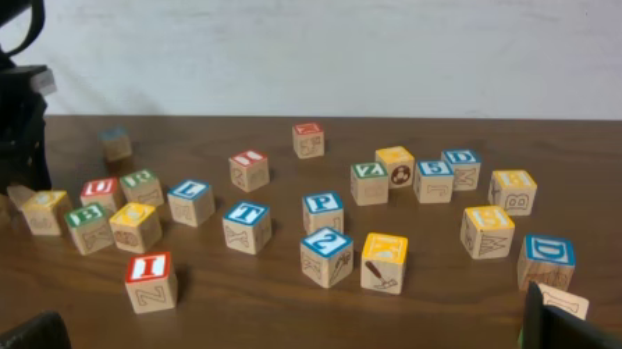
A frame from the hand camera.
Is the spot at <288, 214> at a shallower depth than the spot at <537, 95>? Yes
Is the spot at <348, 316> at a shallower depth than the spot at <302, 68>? Yes
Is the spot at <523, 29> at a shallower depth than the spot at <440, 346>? No
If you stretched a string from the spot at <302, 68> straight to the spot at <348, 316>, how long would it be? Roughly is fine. The distance is about 37cm.
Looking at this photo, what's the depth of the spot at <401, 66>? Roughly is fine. 58cm or so.
